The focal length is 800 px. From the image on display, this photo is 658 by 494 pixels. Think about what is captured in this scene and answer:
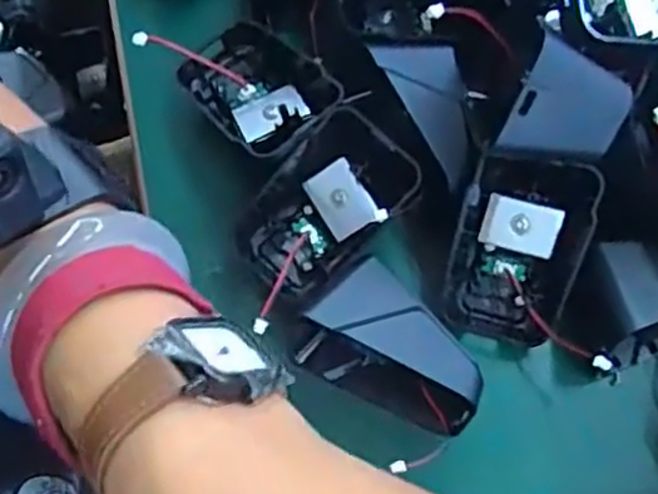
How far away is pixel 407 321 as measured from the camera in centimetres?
27.5

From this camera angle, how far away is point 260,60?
1.104 feet

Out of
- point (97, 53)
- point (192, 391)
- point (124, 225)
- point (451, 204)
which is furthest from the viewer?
point (97, 53)

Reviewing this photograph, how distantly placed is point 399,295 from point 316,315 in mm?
32

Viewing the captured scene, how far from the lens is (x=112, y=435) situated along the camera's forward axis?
17.6 centimetres

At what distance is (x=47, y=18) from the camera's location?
514 mm

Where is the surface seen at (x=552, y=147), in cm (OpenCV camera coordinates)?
(7.4, -3.3, 26.7)

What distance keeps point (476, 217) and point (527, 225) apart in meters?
0.019

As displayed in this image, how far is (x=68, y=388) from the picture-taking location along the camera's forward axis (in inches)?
7.39

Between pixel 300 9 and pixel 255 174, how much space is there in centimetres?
9.5

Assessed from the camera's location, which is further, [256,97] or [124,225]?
[256,97]

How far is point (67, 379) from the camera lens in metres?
0.188

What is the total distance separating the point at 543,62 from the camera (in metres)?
0.252

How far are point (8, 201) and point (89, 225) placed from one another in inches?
1.14

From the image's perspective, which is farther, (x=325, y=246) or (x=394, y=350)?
(x=325, y=246)

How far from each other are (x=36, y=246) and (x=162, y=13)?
180mm

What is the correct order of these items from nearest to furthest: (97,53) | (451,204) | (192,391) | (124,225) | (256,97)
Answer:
1. (192,391)
2. (124,225)
3. (451,204)
4. (256,97)
5. (97,53)

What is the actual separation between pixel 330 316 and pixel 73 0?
346mm

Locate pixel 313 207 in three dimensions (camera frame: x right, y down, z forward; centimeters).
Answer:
(-0.6, -1.5, 31.1)

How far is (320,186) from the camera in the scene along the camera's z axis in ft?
1.018

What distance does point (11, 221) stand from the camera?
19.6cm

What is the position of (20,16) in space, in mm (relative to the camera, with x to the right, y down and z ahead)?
(-199, -148, 512)

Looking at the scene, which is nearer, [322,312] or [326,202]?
[322,312]
